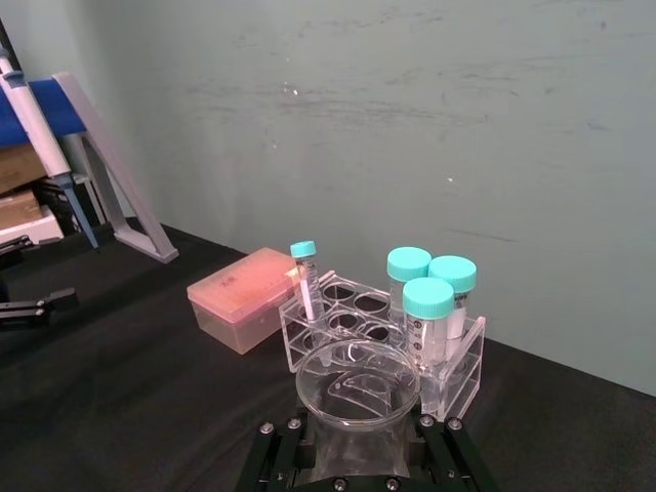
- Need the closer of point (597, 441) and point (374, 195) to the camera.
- Point (597, 441).
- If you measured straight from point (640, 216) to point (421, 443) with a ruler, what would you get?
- 55.0 centimeters.
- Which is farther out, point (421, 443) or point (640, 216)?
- Point (640, 216).
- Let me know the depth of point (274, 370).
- 38.8 centimeters.
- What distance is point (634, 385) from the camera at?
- 60.9 centimeters.
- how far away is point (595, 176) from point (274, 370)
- 47.9 centimeters.
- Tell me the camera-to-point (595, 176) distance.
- 53.0 centimeters.
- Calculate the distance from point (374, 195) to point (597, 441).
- 54.7 centimeters.
